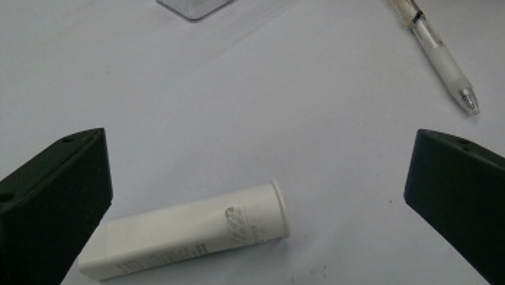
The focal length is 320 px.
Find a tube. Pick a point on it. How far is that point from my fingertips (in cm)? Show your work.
Where the fingertips would meet: at (262, 157), depth ≈ 11.4 cm
Tube: at (196, 230), depth ≈ 13.1 cm
Ahead = object depth - fingertip depth = 13.1 - 11.4 = 1.7 cm
Right of the fingertips ≈ -2.6 cm
Down from the fingertips ≈ 3.1 cm
Distance = sqrt(ahead^2 + right^2 + down^2) = sqrt(1.7^2 + (-2.6)^2 + 3.1^2) = 4.4 cm
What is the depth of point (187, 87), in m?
0.215
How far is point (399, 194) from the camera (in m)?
0.159
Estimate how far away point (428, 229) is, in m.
0.148
